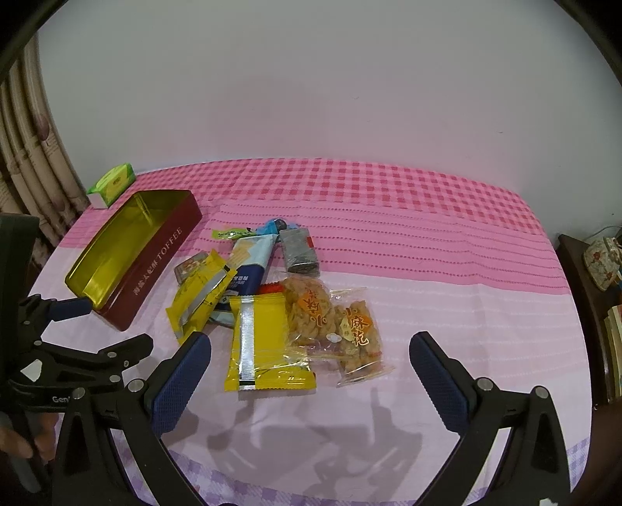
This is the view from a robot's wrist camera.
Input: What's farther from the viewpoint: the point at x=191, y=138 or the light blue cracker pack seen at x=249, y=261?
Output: point at x=191, y=138
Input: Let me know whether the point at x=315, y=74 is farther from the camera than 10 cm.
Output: Yes
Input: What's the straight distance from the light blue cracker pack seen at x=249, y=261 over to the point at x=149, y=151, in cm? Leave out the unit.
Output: 54.0
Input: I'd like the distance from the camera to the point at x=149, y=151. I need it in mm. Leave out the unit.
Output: 497
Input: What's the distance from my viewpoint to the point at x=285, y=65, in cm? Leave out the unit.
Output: 31.8
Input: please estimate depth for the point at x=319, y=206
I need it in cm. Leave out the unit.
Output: 35.5
